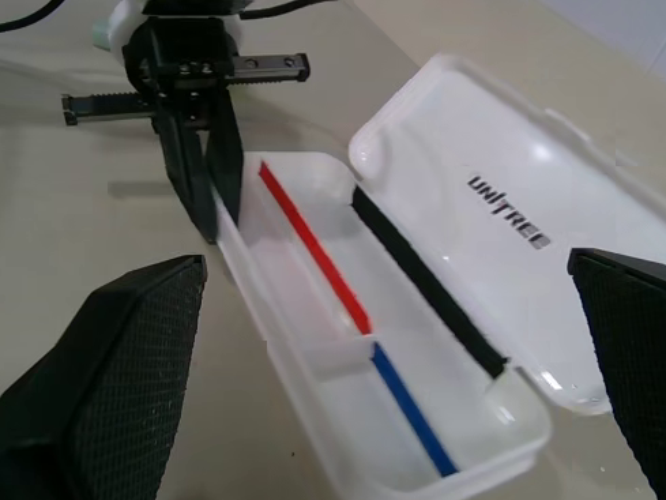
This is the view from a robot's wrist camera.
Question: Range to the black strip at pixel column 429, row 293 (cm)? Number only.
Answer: 27

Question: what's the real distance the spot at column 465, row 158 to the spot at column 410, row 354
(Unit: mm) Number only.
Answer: 108

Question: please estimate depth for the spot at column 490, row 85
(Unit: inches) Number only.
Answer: 11

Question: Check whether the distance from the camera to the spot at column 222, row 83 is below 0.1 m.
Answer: no

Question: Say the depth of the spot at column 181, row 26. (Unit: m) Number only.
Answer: 0.24

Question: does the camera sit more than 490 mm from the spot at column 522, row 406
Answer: no

